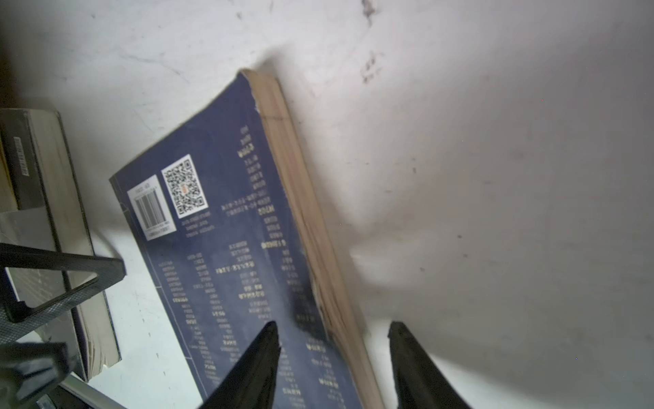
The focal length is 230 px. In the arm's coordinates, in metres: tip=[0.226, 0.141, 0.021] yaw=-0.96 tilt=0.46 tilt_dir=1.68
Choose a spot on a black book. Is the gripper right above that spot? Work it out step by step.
Black book: at (67, 198)
Going straight down, the gripper lands at: (330, 330)
Gap right in the picture ≈ -0.210 m
Gap up in the picture ≈ 0.033 m
Picture right, in the arm's axes = (cos(yaw), sin(yaw)) = (cos(-0.96), sin(-0.96)) = (0.574, -0.819)
Picture up, in the arm's axes = (-sin(yaw), cos(yaw)) = (0.819, 0.574)
Move = gap right · picture right + gap up · picture up = -0.210 · (0.574, -0.819) + 0.033 · (0.819, 0.574) = (-0.094, 0.191) m
Goal = tip + move = (0.226, 0.141) + (-0.094, 0.191) = (0.132, 0.332) m
Length of the move = √((-0.094)² + 0.191²) = 0.213 m
Lined up (within 0.02 m)? 0.213 ≥ 0.02, so no
